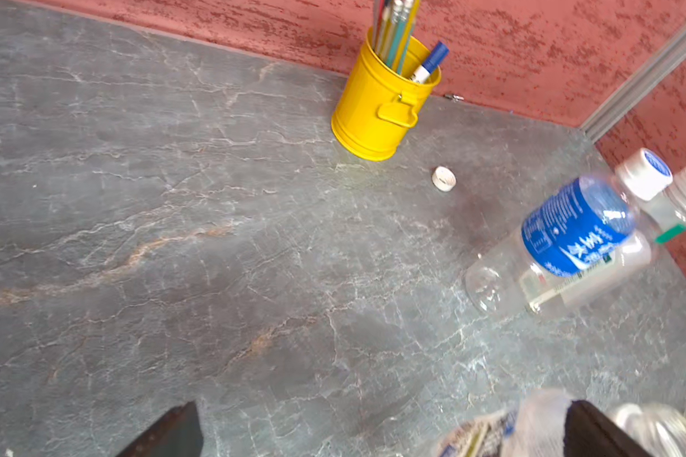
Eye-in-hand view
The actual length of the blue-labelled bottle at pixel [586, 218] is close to 21 cm.
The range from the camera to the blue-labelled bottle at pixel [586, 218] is 30 cm.
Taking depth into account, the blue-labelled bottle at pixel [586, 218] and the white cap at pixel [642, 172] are 5 cm apart.
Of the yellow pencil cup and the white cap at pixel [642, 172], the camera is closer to the white cap.
